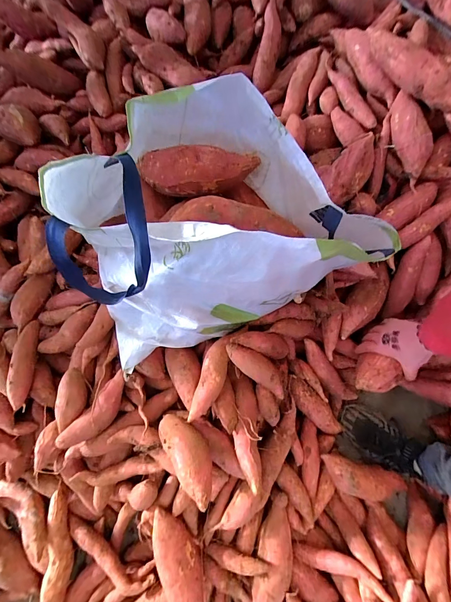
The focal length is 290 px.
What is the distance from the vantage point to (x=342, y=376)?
25.86 inches

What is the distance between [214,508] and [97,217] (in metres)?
0.580

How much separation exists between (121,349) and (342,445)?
0.531 m

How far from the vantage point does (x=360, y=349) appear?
0.606 meters

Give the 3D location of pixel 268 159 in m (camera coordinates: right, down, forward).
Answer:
(0.066, -0.216, 0.442)

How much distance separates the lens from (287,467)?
1.876ft

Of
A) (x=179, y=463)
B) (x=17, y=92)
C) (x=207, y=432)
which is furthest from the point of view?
(x=17, y=92)

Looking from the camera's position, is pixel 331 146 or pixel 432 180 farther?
pixel 331 146

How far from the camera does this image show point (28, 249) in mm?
698

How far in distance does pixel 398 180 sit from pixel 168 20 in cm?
69.4

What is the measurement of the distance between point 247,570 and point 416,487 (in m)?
0.391

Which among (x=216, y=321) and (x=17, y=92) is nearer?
(x=216, y=321)

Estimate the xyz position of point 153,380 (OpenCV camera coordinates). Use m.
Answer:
(-0.140, 0.155, 0.567)

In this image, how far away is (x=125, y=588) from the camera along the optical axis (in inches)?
20.49

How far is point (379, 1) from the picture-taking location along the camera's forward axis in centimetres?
72.2

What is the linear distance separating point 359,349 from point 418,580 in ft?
1.331

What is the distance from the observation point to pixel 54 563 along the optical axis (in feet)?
1.782

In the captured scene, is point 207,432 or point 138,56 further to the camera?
point 138,56

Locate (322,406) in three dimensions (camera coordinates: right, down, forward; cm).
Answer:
(20.3, 22.1, 60.6)

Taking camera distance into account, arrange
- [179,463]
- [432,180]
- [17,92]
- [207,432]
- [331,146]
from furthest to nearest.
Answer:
[17,92] → [331,146] → [432,180] → [207,432] → [179,463]

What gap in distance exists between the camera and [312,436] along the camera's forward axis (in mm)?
610

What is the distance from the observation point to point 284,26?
0.742m

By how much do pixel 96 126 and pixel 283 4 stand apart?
1.844ft
